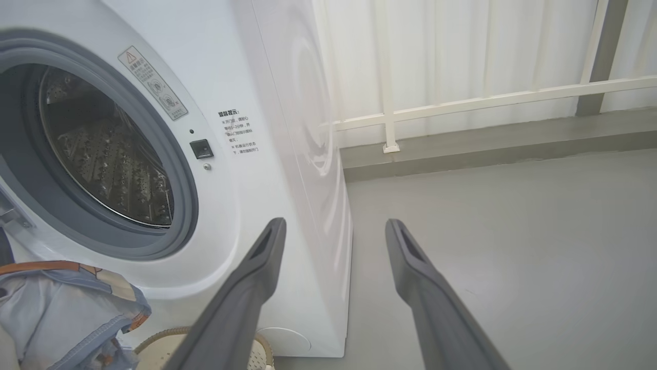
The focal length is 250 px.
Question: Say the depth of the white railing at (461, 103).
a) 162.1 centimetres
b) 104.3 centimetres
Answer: b

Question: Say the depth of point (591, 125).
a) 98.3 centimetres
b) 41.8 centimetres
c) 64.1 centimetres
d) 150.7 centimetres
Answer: a

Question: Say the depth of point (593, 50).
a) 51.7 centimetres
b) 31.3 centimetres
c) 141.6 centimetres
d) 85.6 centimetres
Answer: d

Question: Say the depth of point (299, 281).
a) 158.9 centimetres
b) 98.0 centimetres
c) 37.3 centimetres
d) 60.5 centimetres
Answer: c

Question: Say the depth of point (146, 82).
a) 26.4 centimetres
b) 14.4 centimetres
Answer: a

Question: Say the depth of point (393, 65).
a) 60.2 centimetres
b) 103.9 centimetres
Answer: b

